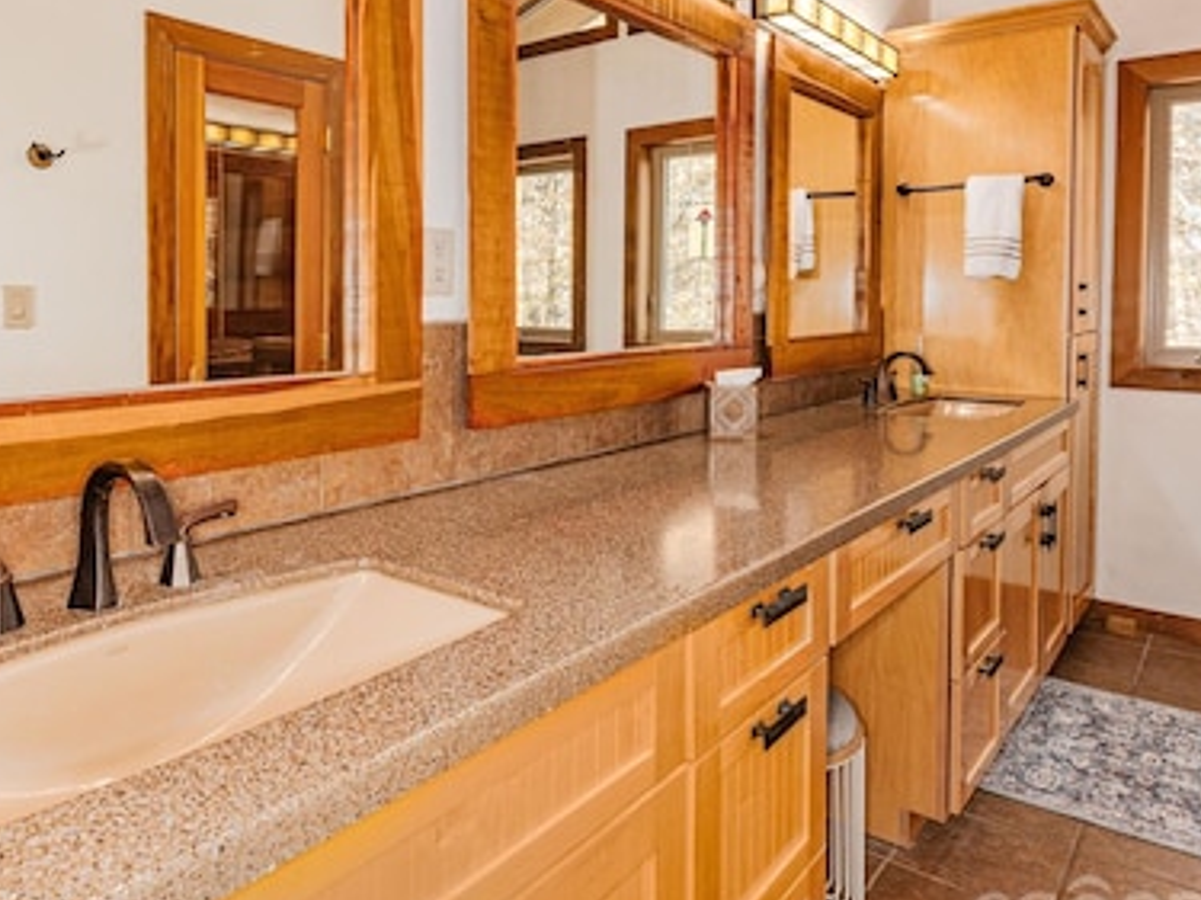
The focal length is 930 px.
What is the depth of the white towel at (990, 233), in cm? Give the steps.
Opposite edges: (994, 174), (990, 279)
Real size ≈ 33.6 cm
Size in pixels = sqrt((994 - 990)^2 + (279 - 174)^2) = 105 px
Distance from the camera = focal length * real size / size in pixels = 930 * 33.6 / 105 = 297.6 cm
